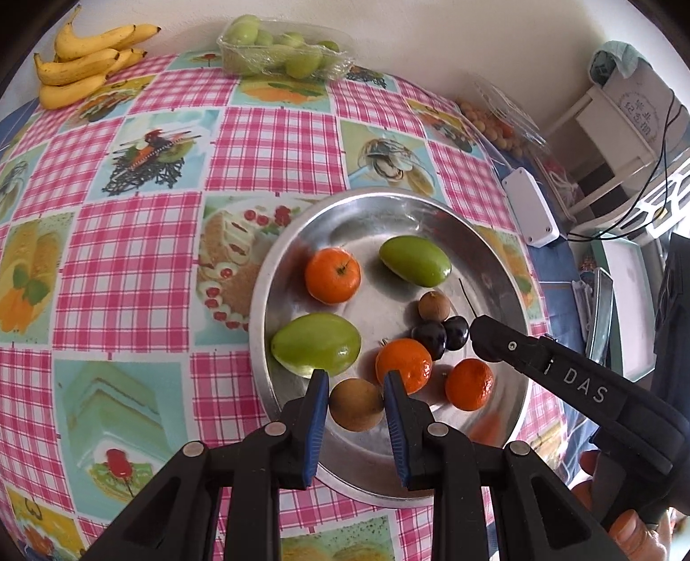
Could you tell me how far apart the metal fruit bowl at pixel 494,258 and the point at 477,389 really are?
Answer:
About 0.124 meters apart.
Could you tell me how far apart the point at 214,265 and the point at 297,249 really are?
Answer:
About 0.061 meters apart.
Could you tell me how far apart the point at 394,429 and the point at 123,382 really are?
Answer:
About 0.165 meters apart.
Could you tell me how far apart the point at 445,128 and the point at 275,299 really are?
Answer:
About 0.372 meters apart.
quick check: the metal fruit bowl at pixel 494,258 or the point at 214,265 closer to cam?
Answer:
It's the point at 214,265.
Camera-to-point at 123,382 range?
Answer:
The camera is 0.123 meters from the point at 123,382.
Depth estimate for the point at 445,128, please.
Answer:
Close to 0.355 meters.
